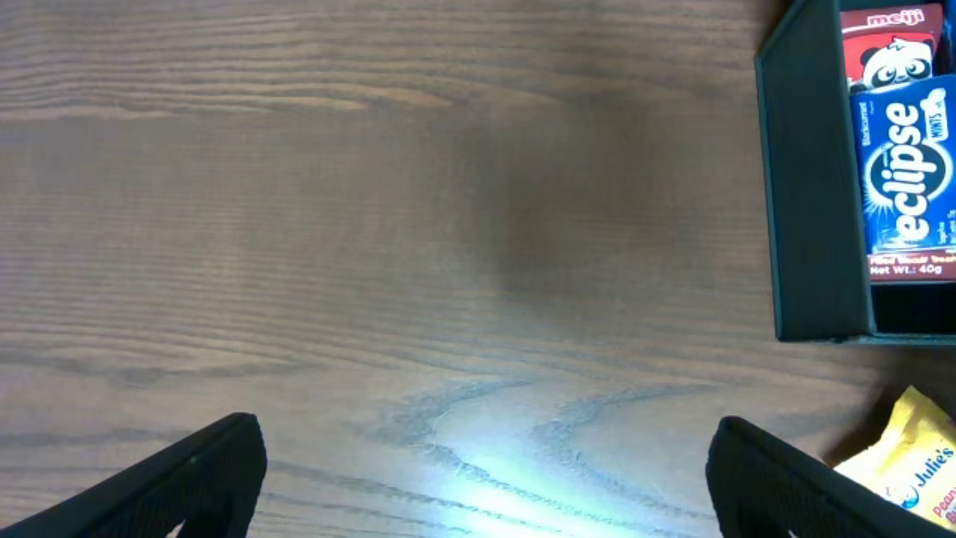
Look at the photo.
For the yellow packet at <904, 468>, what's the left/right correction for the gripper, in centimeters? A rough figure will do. 22 cm to the right
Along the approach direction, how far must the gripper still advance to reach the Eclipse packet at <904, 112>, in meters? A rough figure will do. 0.15 m
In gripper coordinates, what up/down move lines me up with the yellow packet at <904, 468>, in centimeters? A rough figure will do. 13 cm down
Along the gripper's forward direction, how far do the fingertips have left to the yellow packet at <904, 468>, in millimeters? 107 mm
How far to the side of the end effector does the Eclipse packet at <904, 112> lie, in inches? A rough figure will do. 7 in to the right
